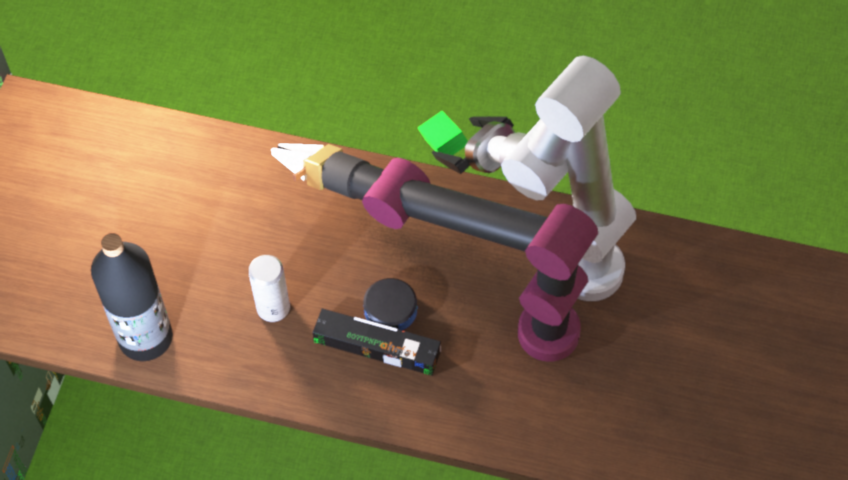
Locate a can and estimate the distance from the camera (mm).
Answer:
(269, 288), 2595 mm

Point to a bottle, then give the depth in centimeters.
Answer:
(131, 299), 248.6 centimeters

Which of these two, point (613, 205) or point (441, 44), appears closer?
point (613, 205)

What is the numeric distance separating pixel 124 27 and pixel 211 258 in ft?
4.680

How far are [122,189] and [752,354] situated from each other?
1.065 m

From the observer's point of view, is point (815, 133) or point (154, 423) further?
point (815, 133)

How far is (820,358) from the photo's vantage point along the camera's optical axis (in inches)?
104.64

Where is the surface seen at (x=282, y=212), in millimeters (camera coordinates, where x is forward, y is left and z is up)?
(2796, 234, 45)

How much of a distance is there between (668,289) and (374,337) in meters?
0.482

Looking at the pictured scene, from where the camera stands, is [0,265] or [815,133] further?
[815,133]

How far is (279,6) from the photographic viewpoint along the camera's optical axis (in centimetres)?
405.1

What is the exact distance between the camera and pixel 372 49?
3.988 meters

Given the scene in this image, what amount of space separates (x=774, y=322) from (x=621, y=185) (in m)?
1.146

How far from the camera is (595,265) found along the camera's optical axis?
2.648m

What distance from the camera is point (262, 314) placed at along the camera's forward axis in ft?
8.800

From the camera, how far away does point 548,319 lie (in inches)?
100.02

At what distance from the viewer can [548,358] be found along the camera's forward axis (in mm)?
2646

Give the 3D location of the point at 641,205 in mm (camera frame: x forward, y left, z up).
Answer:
(3775, -485, 77)

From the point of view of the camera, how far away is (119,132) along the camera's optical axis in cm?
287.6
